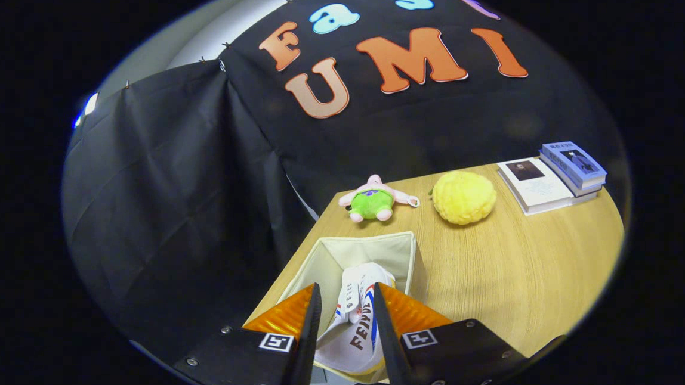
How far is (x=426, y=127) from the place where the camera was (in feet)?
2.280

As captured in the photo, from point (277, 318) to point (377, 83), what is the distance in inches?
33.30

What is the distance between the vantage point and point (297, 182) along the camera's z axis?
111.9 cm

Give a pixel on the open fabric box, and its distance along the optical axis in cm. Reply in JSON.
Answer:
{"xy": [402, 252], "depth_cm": 28.3}

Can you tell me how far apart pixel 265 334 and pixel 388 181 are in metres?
0.897

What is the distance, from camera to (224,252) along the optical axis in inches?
29.51

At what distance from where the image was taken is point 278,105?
0.902 m

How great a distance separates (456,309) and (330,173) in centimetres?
89.6

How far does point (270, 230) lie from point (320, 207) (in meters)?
0.346

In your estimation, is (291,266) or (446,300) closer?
(446,300)

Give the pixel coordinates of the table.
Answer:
(524, 282)

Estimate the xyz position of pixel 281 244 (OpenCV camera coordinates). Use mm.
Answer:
(-332, 318, 999)

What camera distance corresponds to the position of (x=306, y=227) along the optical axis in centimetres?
113.7

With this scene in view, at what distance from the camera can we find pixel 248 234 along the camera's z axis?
878 millimetres

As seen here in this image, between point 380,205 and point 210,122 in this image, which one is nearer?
point 380,205

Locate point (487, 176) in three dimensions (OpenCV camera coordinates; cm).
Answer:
(51.1, -7.8, 55.3)

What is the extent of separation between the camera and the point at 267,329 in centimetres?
7.0

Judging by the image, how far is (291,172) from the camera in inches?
43.15

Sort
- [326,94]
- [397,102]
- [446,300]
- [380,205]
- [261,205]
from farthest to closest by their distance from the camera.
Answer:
[261,205]
[326,94]
[397,102]
[380,205]
[446,300]
